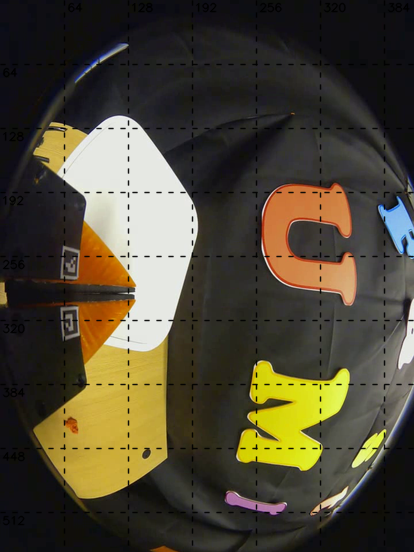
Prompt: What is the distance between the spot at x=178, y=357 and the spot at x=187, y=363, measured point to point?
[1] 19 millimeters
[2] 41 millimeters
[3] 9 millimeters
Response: [2] 41 millimeters

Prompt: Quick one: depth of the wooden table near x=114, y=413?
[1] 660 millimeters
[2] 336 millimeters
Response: [2] 336 millimeters

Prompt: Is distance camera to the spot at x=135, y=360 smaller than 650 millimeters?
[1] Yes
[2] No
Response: [1] Yes

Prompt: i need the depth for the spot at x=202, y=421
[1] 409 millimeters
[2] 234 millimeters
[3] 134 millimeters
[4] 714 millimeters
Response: [1] 409 millimeters

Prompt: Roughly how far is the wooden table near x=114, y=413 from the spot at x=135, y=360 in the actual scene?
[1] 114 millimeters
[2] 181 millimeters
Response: [2] 181 millimeters

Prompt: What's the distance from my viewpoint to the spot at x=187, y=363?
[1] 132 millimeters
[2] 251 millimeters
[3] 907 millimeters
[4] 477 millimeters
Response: [4] 477 millimeters

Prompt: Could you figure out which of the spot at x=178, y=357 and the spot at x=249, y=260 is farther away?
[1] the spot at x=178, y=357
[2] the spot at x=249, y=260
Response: [1] the spot at x=178, y=357

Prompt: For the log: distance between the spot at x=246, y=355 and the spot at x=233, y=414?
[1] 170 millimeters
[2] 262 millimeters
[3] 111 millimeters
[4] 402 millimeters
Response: [1] 170 millimeters

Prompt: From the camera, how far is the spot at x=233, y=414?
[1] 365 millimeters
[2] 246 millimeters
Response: [1] 365 millimeters

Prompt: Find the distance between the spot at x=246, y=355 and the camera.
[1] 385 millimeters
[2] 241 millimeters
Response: [1] 385 millimeters

